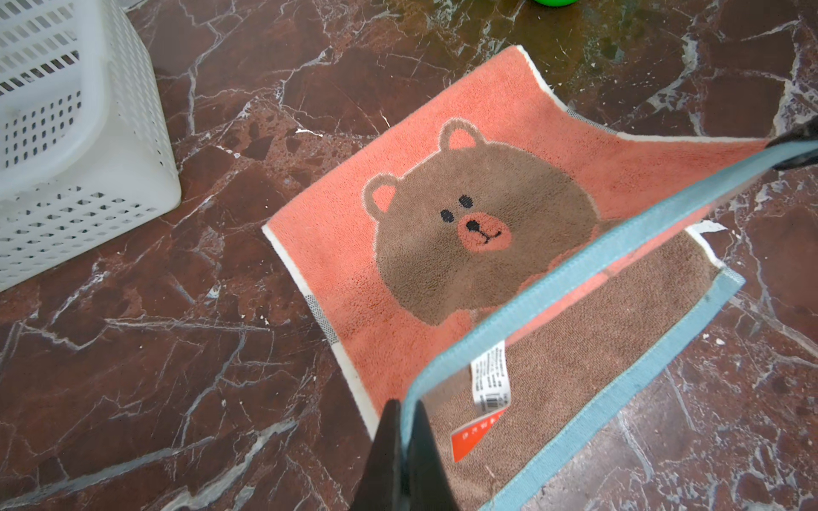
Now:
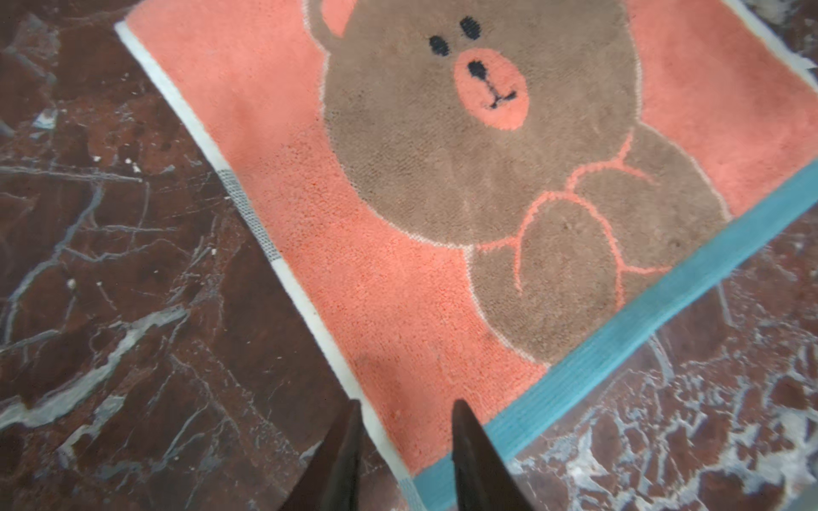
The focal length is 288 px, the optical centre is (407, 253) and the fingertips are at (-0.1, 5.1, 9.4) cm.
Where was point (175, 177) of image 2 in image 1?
[290, 327]
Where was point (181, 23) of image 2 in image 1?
[293, 216]
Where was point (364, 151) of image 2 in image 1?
[403, 278]
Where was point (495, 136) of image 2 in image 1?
[489, 257]
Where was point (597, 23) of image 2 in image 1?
[549, 184]
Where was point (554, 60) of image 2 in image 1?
[525, 209]
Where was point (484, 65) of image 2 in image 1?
[477, 222]
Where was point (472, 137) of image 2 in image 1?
[473, 262]
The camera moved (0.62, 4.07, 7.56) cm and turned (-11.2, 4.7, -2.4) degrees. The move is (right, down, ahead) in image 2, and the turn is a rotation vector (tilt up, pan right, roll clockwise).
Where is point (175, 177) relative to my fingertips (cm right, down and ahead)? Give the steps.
Same point in image 1: (290, 327)
Lens distortion: small
Corrected for the turn = (290, 327) rotated by (11.2, -4.7, 2.4) degrees = (263, 265)
Disparity in x = 263 - 175 = 88 px
Pixels from centre = 263 - 407 = -144 px
Depth = (focal length · move right - pixels from centre · move ahead) / disparity = (288 · 0.62 - (-144) · 7.56) / 88 = (178.56 - (-1088.64)) / 88 = 1267.2 / 88 = 14.4 cm
Right of the camera ≈ -11.7 cm
Down from the camera ≈ -3.6 cm
From the fingertips = (right, down, depth) - fingertips = (-11.7, -3.6, 14.4) - (-0.1, 5.1, 9.4) = (-11.6, -8.7, 5.0) cm
Between the fingers? no
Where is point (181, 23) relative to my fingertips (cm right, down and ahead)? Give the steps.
Same point in image 1: (293, 216)
Lens distortion: small, but non-square pixels can throw off triangulation
Estimated depth ≈ 14.8 cm
Right of the camera ≈ -11.7 cm
Down from the camera ≈ -11.1 cm
From the fingertips = (right, down, depth) - fingertips = (-11.7, -11.1, 14.8) - (-0.1, 5.1, 9.4) = (-11.6, -16.2, 5.4) cm
Between the fingers? no
